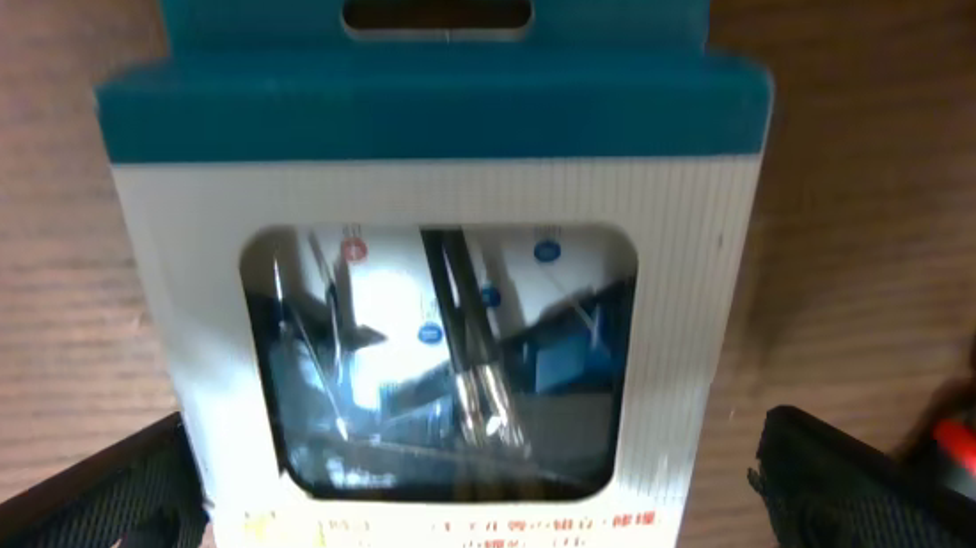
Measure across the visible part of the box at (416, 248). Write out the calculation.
Physical size ≈ 7.5 cm
Endpoints: (133, 248), (742, 248)
Size in the image = 742 - 133 = 609 px
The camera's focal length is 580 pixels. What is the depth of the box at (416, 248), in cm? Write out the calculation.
Depth = focal length · physical size / size in the image = 580 · 7.5 / 609 = 7.1 cm
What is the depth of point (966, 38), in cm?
8.2
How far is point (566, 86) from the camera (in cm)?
6.3
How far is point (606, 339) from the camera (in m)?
0.080
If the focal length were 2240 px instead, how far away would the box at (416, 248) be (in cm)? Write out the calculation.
Depth = focal length · physical size / size in the image = 2240 · 7.5 / 609 = 27.6 cm
